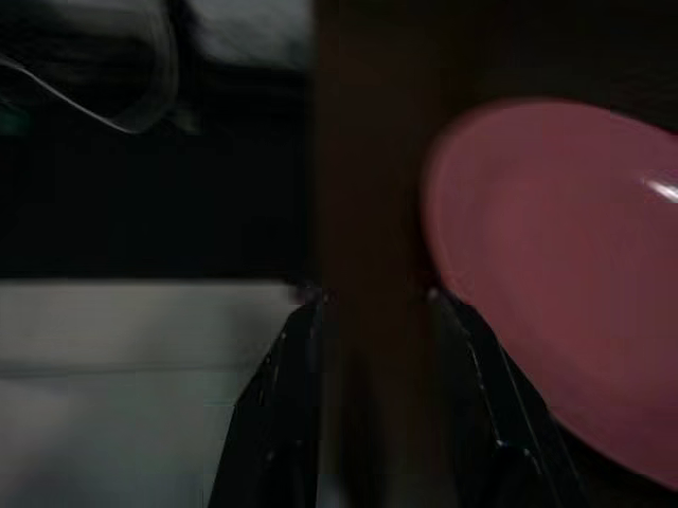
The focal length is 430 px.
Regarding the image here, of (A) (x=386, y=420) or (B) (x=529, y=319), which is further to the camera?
(B) (x=529, y=319)

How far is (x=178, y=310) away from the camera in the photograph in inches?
32.99

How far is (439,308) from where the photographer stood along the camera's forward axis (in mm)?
104

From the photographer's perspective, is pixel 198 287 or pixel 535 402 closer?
pixel 535 402

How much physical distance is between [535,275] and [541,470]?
0.472 ft

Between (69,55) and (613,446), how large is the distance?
115.3cm

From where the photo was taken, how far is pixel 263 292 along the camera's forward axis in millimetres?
875

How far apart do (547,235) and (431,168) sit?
0.212ft

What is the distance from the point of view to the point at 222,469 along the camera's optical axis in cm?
6.5

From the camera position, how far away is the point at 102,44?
953 mm

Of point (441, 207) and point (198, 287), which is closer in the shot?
point (441, 207)

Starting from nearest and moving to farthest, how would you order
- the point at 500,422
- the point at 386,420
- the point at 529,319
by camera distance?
the point at 500,422 < the point at 386,420 < the point at 529,319

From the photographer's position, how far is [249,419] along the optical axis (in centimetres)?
7.2

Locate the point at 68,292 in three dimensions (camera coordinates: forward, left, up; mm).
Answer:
(820, 527, -74)

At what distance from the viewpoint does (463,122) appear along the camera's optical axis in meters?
0.221

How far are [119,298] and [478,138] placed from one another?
0.799 m

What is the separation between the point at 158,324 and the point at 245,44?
68.9cm

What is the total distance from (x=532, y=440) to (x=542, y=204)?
175mm

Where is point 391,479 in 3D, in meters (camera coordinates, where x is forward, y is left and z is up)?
(0.123, -0.013, -0.064)

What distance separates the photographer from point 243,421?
0.236ft

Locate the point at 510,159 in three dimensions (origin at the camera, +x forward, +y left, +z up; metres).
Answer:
(0.222, -0.083, 0.048)

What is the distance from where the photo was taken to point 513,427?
6.9cm

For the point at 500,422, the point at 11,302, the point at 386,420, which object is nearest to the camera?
the point at 500,422
